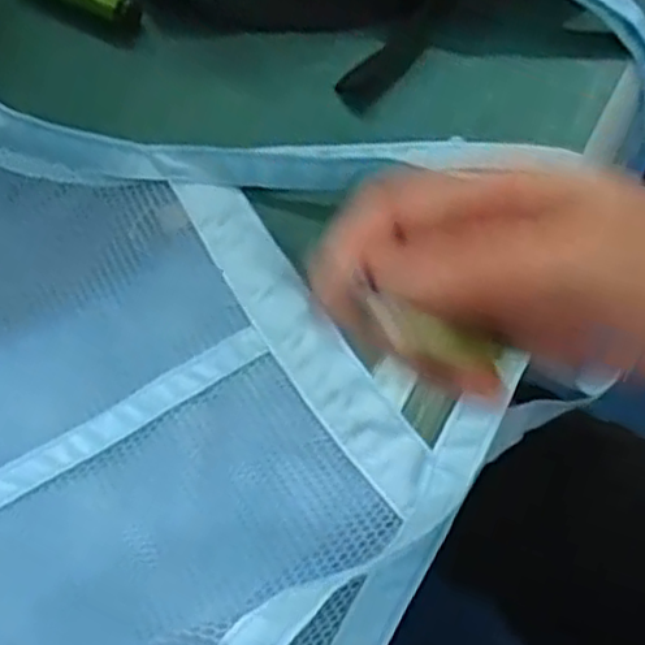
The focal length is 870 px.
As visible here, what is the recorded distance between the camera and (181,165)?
479 mm

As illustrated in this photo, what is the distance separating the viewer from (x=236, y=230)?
0.46 m

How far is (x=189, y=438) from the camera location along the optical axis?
0.39 metres

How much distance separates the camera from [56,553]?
1.199 ft

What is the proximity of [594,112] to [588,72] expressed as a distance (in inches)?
0.88

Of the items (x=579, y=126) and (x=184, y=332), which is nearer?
(x=184, y=332)

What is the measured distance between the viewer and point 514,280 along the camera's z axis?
0.25 meters

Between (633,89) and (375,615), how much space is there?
340 millimetres

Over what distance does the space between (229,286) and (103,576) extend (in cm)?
15.3

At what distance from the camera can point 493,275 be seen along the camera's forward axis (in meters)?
0.25

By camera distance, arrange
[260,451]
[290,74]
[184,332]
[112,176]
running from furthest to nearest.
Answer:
[290,74]
[112,176]
[184,332]
[260,451]

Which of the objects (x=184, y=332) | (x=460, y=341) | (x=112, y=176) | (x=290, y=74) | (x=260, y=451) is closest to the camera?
(x=460, y=341)

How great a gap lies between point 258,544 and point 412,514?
0.210 feet

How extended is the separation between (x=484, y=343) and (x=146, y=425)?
0.19 metres

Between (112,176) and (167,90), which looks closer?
(112,176)

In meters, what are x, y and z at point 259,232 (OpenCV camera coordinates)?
(-0.032, -0.045, 0.458)

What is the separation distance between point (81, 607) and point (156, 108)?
308 mm

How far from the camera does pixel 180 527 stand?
0.36 meters

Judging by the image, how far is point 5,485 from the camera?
1.263 feet

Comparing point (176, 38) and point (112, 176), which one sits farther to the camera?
point (176, 38)

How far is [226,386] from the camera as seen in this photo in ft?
1.30

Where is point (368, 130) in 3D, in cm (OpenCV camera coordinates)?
(2.5, -10.2, 48.4)

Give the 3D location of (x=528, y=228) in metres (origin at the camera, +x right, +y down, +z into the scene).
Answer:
(0.059, -0.026, 0.251)
